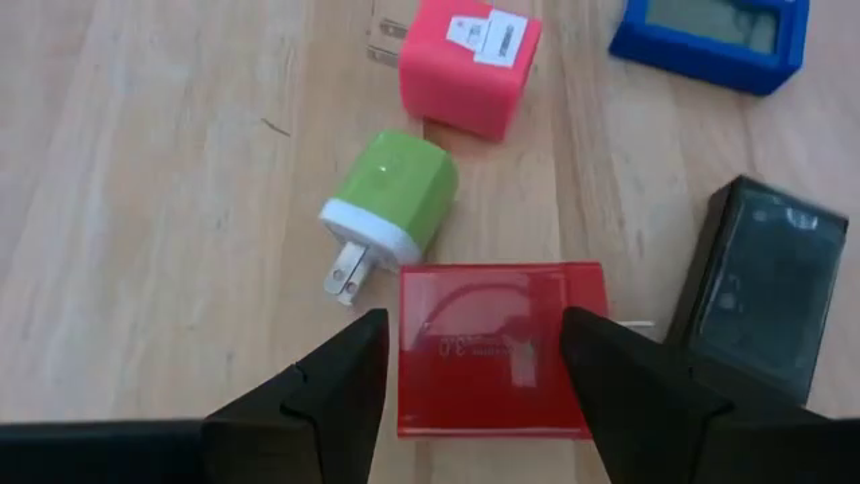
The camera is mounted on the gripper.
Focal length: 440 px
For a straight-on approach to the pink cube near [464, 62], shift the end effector 0.1 cm left and 6.3 cm up.
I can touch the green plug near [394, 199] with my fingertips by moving 2.2 cm left, 2.5 cm up and 2.7 cm forward.
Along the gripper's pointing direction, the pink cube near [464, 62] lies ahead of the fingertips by 4.6 cm.
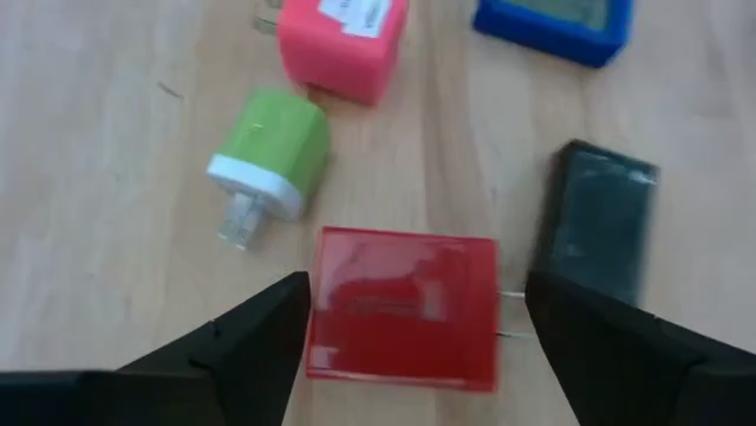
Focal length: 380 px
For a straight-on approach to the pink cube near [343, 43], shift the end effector 2.3 cm left and 6.6 cm up.
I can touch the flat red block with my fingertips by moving 0.3 cm left, 1.1 cm down and 0.3 cm forward.
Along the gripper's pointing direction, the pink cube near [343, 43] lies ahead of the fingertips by 4.5 cm.
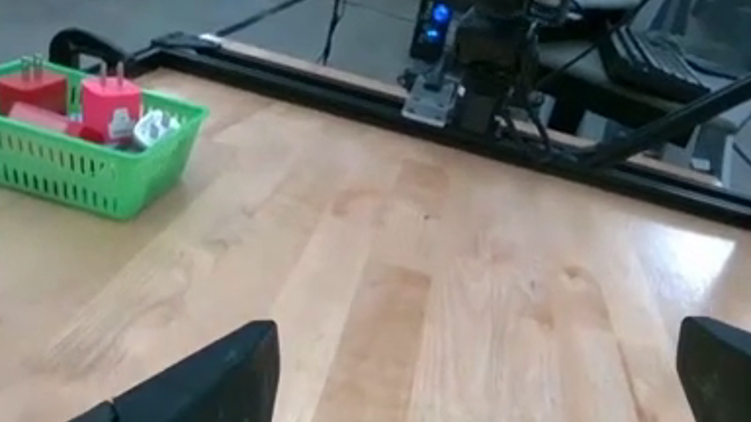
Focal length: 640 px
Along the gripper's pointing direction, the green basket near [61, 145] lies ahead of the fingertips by 30.2 cm.
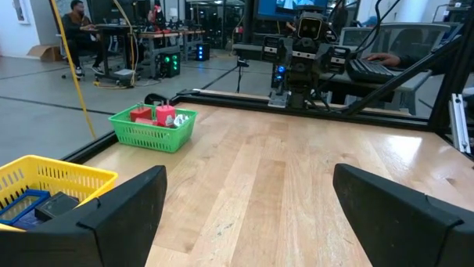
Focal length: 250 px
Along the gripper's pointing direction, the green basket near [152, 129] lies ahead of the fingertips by 35.8 cm.
